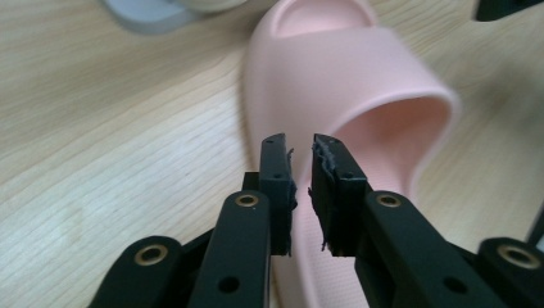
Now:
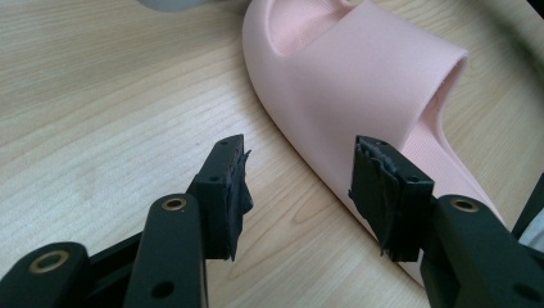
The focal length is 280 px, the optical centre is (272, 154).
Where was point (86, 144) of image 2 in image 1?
[72, 183]
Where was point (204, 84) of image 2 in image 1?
[192, 109]
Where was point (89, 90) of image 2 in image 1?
[73, 126]
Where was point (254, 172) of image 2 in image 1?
hidden
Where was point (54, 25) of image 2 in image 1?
[36, 60]
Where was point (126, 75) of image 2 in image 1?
[111, 106]
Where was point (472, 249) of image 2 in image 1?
on the gripper
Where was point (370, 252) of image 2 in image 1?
hidden
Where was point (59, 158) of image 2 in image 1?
[45, 201]
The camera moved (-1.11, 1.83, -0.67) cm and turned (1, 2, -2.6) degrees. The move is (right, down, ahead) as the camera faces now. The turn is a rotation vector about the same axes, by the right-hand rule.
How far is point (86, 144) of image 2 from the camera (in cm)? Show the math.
Match in image 1: (72, 183)
Lens distortion: small
With the camera's turn undone = (72, 183) rotated by (-1, -2, 2.6) degrees = (55, 179)
Shift in y = 179 - 144 = 35 px
Pixels from centre = 179 - 154 = 25 px
Depth = (focal length * move down - pixels from centre * move ahead) / shift = (280 * 1.83 - 25 * (-0.67)) / 35 = (512.4 - (-16.75)) / 35 = 529.15 / 35 = 15.1 cm
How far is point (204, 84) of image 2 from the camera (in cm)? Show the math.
Match in image 1: (192, 109)
Lens distortion: small
With the camera's turn undone = (192, 109) rotated by (-1, -2, 2.6) degrees = (184, 110)
Shift in y = 110 - 84 = 26 px
Pixels from centre = 110 - 154 = -44 px
Depth = (focal length * move down - pixels from centre * move ahead) / shift = (280 * 1.83 - (-44) * (-0.67)) / 26 = (512.4 - 29.48) / 26 = 482.92 / 26 = 18.6 cm
